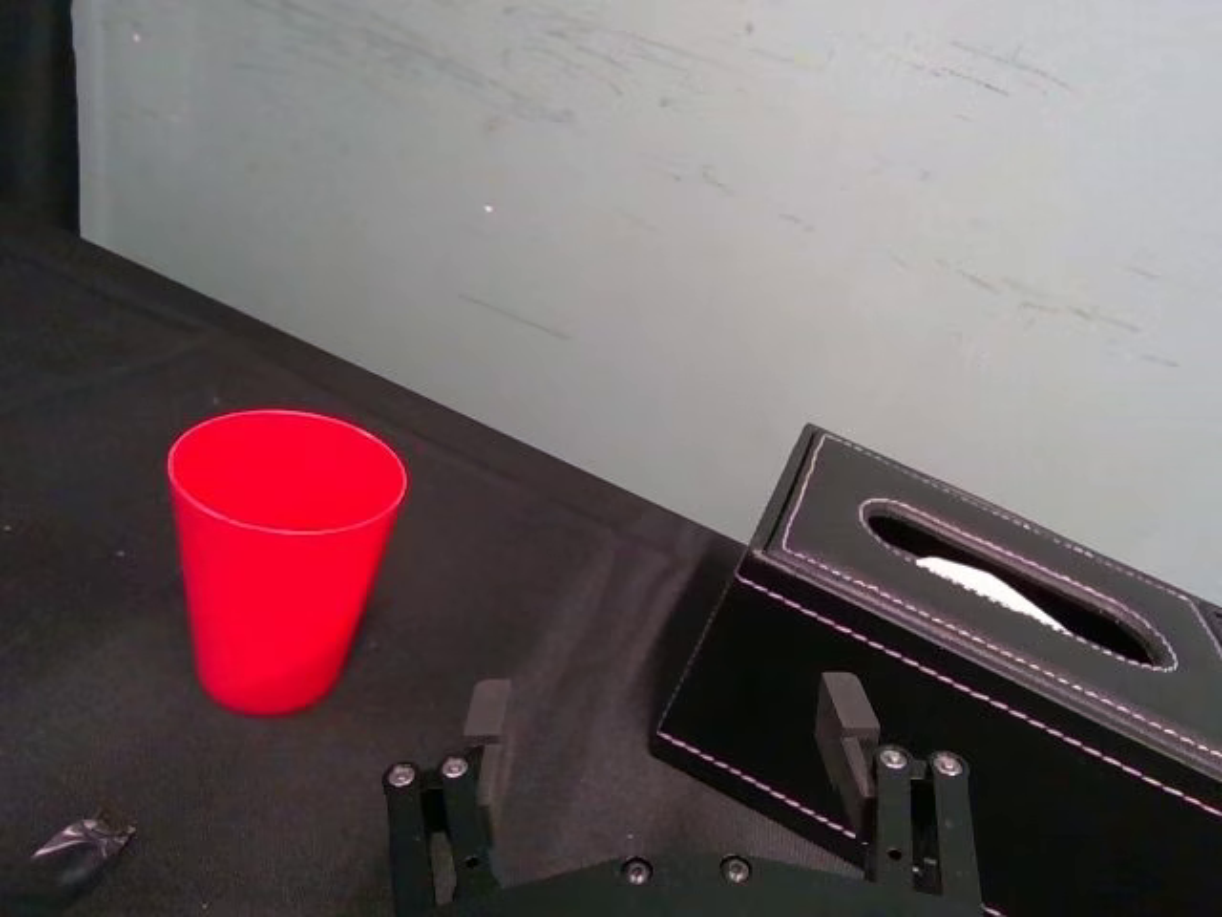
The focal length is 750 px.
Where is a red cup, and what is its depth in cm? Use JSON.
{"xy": [287, 495], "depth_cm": 25.6}
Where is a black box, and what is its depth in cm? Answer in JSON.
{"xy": [1083, 726], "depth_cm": 21.0}
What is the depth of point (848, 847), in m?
0.256
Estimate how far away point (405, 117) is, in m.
0.684
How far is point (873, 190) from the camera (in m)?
0.593
